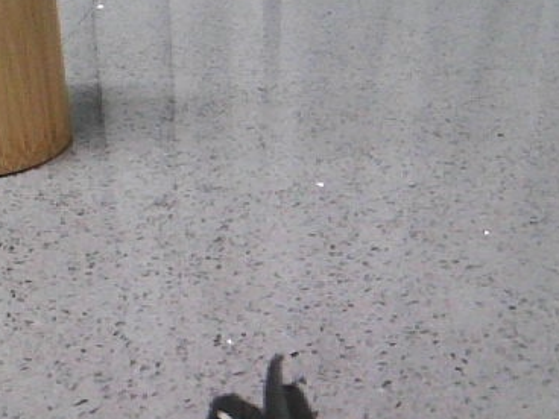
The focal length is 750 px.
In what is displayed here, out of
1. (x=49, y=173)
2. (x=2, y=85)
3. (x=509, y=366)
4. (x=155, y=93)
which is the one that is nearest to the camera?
(x=509, y=366)

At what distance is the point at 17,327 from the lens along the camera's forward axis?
225 mm

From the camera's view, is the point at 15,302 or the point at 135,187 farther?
the point at 135,187

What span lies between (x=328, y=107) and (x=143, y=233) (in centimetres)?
15.0

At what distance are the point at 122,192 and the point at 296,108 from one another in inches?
4.72

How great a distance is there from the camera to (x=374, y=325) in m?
0.232

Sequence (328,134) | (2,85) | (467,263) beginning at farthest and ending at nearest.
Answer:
(328,134) > (2,85) > (467,263)

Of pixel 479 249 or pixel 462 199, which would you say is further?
pixel 462 199

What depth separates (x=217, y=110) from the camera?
38.2cm

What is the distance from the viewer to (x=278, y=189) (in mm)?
310

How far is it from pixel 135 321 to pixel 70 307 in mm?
23

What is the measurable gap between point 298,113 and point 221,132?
0.047 m

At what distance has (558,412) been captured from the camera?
0.666ft

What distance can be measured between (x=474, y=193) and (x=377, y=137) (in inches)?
2.55

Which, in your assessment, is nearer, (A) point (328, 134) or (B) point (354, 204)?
(B) point (354, 204)

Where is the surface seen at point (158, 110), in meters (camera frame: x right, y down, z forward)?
(-0.061, -0.050, 0.380)

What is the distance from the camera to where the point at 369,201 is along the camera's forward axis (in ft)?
0.994

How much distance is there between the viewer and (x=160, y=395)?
0.202 metres

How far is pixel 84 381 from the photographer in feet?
0.674

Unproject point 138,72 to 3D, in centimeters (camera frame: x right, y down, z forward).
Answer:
(-8.0, -7.8, 42.9)

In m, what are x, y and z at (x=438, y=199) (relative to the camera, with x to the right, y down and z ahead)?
(0.064, -0.004, 0.306)

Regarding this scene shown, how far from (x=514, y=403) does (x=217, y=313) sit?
0.090m

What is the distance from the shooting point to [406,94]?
16.06 inches
